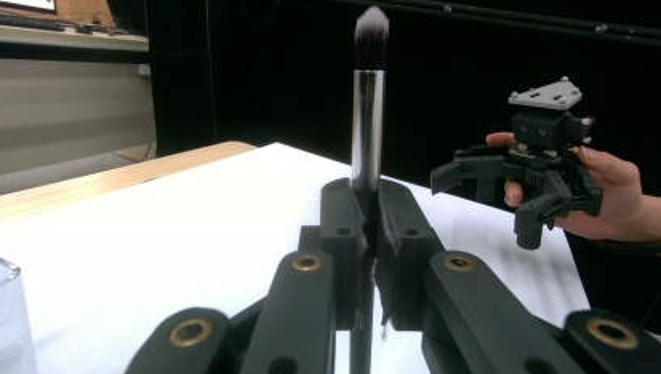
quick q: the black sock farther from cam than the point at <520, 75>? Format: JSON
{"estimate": null}
